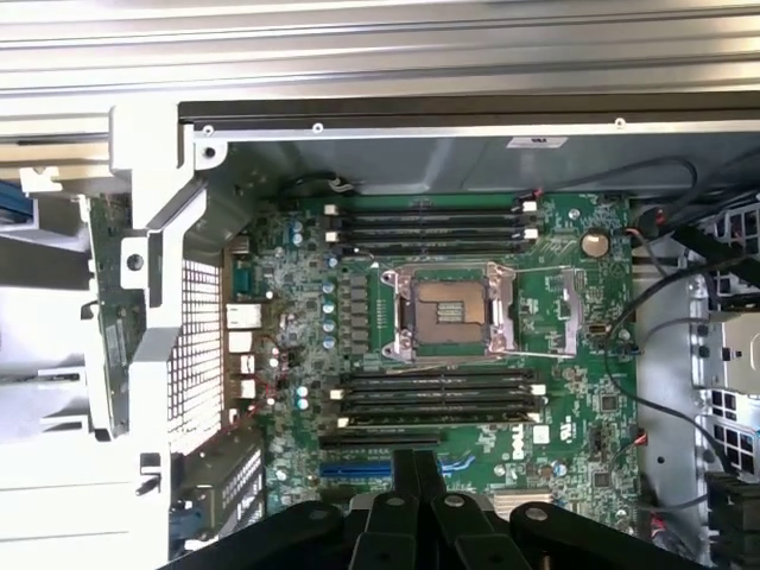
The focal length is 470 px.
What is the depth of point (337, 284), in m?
0.358
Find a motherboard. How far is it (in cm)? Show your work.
Position in the image: (436, 323)
Endpoints: (232, 362), (601, 362)
Span in the image = 601 - 232 = 369 px
Actual span ~ 27.7 cm
Depth = focal length * actual span / span in the image = 470 * 27.7 / 369 = 35.3 cm
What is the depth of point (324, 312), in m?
0.357
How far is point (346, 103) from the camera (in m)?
0.211
